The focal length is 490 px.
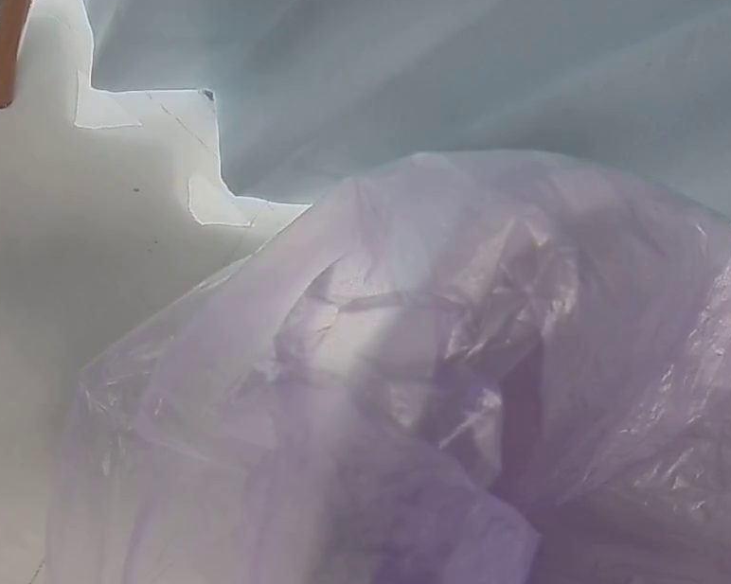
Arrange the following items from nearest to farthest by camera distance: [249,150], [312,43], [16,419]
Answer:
1. [16,419]
2. [312,43]
3. [249,150]

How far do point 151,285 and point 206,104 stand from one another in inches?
10.13

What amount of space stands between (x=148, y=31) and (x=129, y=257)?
21.9cm

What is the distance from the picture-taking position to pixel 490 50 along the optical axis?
0.35 metres

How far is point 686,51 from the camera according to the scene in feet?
1.13

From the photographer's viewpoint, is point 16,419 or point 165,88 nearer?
point 16,419

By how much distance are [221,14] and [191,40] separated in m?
0.04

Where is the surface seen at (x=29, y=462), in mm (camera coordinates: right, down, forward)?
(-276, 135, 327)

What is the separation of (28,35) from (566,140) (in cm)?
55.5

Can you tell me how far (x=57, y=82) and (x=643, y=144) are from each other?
558 mm

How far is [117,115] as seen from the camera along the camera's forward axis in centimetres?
48.9

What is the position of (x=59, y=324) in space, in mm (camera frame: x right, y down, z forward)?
(-271, 22, 382)

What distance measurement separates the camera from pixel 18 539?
0.978 ft

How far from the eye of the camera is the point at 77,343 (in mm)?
390

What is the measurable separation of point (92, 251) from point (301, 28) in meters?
0.28

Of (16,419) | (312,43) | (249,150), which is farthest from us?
(249,150)

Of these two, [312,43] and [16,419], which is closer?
[16,419]

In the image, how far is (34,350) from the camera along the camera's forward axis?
1.179 ft

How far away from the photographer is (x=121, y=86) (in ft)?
1.52

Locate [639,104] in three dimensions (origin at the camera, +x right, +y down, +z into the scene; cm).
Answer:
(22.5, -15.7, 37.6)

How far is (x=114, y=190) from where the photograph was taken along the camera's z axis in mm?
461

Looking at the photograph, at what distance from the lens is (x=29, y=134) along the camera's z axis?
16.17 inches
